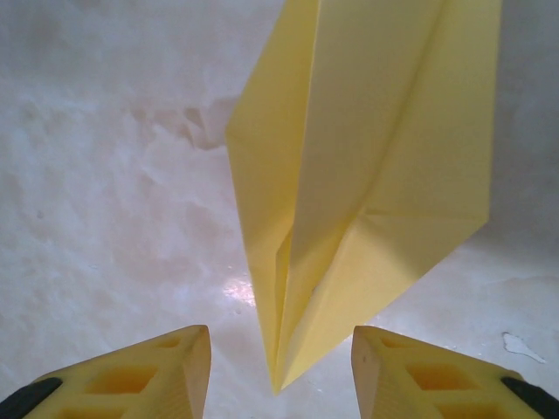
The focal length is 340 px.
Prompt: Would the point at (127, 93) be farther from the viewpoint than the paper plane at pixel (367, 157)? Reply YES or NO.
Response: YES

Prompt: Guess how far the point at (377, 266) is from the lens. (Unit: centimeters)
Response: 11.8 centimeters

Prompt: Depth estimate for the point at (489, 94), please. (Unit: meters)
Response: 0.105 meters

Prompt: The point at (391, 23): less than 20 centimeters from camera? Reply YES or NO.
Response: YES

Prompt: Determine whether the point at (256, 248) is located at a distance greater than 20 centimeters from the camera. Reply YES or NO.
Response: NO

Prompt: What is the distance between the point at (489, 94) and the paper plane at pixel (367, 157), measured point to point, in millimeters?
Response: 42 millimeters

